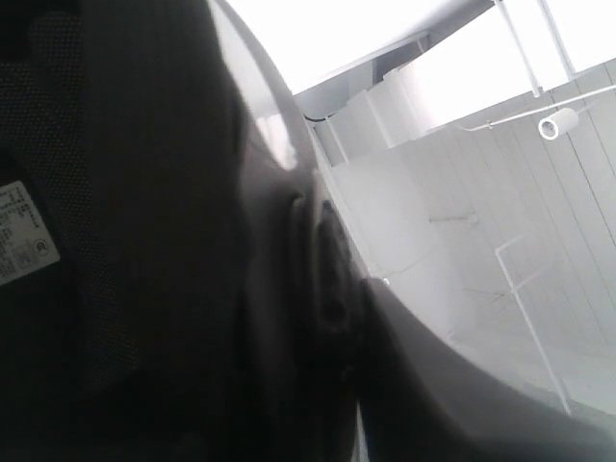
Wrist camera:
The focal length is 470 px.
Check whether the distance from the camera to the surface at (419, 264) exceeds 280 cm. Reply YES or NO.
YES.
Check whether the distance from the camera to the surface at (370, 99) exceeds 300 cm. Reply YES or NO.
YES.
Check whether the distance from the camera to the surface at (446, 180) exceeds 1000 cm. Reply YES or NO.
NO.
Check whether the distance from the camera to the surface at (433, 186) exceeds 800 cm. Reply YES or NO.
NO.
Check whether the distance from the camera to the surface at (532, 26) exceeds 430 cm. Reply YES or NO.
NO.
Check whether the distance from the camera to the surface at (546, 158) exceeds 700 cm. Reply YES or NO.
NO.
